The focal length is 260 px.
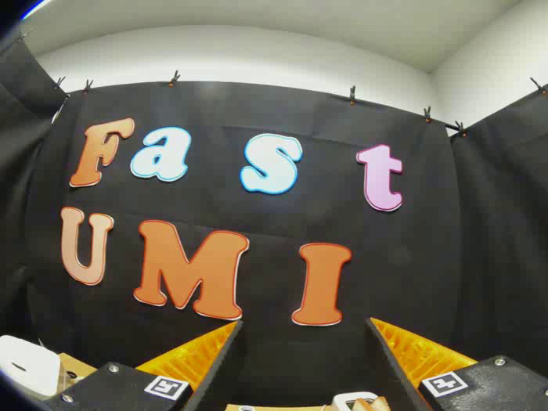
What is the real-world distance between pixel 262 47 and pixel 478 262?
1918mm

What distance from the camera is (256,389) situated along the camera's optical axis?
585mm

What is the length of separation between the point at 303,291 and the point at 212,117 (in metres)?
0.73

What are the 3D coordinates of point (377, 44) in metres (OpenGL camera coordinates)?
(0.860, 1.653, -1.641)

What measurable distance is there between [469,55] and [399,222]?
1970 mm

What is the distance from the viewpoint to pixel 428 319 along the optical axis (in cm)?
65.3

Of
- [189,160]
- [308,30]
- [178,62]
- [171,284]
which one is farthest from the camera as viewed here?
[308,30]

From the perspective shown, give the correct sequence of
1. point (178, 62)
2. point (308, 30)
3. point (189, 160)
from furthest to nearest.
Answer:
1. point (308, 30)
2. point (178, 62)
3. point (189, 160)

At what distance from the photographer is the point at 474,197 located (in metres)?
0.75

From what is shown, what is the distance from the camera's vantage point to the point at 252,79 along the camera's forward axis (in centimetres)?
140.1

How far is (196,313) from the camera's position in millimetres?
661

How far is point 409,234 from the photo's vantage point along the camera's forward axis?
762mm

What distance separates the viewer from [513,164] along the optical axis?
1.883 feet

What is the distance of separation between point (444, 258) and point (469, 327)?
319 millimetres

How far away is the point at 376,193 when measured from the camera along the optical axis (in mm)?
804

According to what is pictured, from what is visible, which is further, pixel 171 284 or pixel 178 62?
pixel 178 62

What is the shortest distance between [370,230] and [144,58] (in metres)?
1.69

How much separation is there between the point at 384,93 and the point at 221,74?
1180 mm

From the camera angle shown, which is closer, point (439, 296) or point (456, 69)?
point (439, 296)

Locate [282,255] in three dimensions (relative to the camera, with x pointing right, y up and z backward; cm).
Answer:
(2.2, -16.6, -71.8)

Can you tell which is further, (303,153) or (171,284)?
(303,153)

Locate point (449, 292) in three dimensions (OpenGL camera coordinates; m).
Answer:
(0.624, -0.358, -0.685)

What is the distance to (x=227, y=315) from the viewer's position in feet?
2.16
